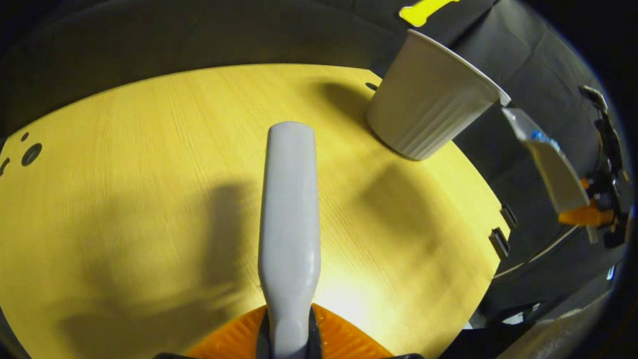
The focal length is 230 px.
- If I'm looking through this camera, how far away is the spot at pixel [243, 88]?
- approx. 36.6 cm
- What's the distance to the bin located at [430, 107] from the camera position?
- approx. 31.6 cm
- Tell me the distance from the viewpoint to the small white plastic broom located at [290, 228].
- approx. 12.2 cm
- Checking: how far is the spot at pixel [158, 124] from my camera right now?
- approx. 25.7 cm
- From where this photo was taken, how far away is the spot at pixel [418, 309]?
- approx. 24.2 cm
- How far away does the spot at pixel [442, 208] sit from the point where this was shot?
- approx. 38.2 cm
